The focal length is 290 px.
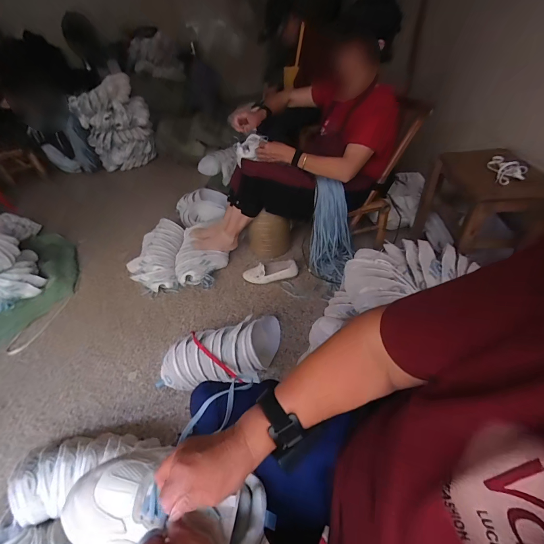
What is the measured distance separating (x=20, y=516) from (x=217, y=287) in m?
0.85

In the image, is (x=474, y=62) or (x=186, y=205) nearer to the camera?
(x=474, y=62)

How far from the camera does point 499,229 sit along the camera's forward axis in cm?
87.2

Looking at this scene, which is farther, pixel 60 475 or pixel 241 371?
pixel 241 371

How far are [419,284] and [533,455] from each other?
0.75 meters

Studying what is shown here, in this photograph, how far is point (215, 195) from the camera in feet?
5.62

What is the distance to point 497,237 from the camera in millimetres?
894

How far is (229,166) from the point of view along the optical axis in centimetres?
193.4

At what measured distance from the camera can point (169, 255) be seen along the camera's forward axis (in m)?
1.30

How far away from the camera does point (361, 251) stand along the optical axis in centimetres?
93.3

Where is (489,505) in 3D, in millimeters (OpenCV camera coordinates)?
(142, 153, 190)

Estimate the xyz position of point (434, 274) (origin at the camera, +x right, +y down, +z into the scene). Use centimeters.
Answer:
(47.3, 0.8, 85.0)

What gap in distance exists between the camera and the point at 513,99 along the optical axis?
806mm

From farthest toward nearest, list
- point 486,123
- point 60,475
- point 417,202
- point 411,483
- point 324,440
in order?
point 417,202 > point 486,123 > point 60,475 > point 324,440 > point 411,483

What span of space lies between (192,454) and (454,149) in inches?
46.72

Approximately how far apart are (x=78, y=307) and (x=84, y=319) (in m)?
0.09

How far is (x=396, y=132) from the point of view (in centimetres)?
101.6

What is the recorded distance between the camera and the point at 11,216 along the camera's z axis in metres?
1.70

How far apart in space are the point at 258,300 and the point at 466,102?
36.66 inches

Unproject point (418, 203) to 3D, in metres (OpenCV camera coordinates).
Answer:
(0.637, -0.296, 1.264)

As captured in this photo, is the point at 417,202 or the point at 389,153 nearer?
the point at 389,153

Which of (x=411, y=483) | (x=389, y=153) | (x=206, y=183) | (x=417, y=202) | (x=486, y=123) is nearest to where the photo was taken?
(x=411, y=483)

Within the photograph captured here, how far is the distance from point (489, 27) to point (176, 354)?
1.11m
